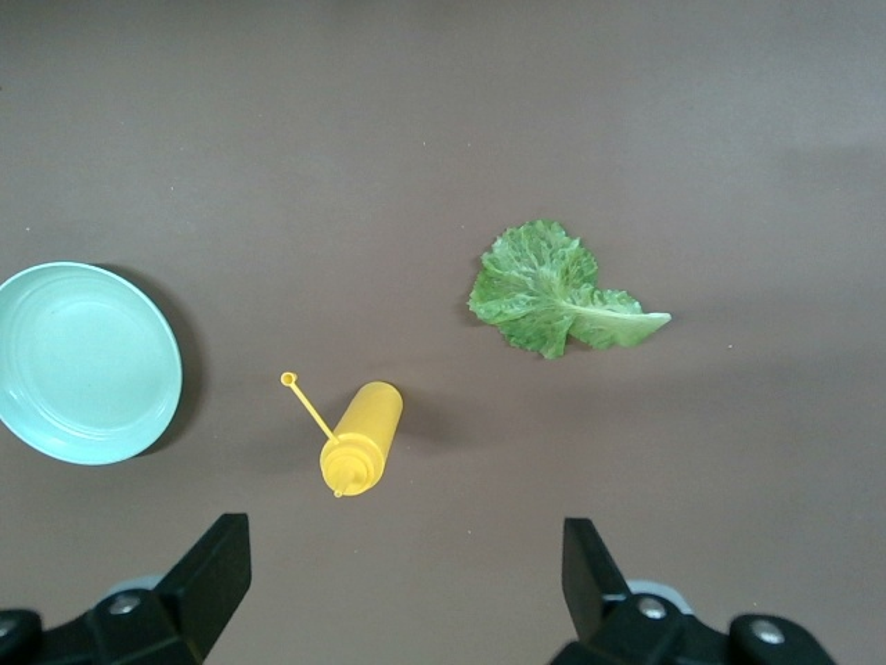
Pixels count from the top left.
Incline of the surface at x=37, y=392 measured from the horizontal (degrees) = 9
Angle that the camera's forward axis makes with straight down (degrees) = 11
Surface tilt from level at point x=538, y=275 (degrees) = 13
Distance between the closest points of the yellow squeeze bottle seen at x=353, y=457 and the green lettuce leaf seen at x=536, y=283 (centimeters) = 10.3
